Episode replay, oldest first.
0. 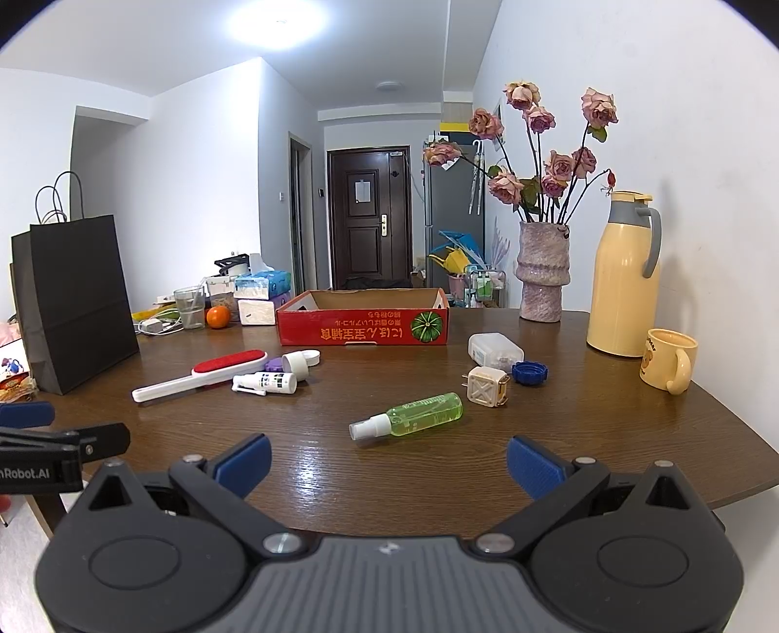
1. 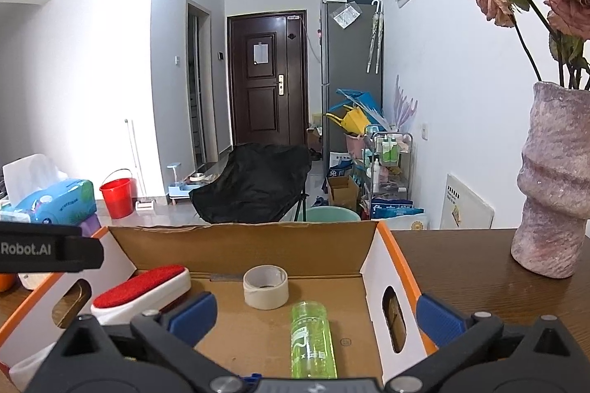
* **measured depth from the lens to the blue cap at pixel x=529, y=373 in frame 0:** 50.3 cm
